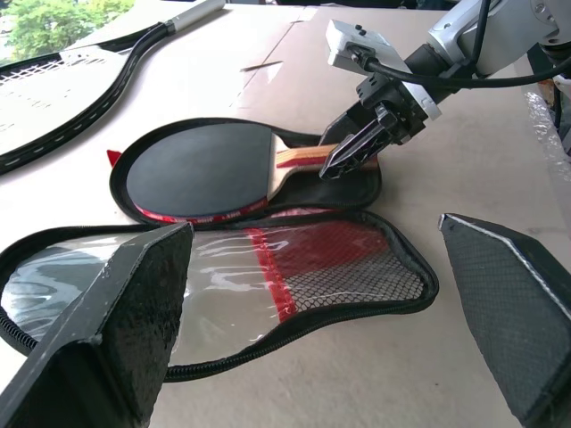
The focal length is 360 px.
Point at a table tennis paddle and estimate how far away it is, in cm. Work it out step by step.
Location: (212, 173)
Endpoints: (127, 174), (299, 171)
Apparent size = √((299 - 127)² + (174 - 171)²) = 172 px
True size ≈ 17.4 cm
Distance = focal length × true size / apparent size = 360 × 17.4 / 172 = 36.4 cm
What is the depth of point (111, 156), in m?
0.381
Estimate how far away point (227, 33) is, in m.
0.625
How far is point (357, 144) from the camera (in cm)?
28.9
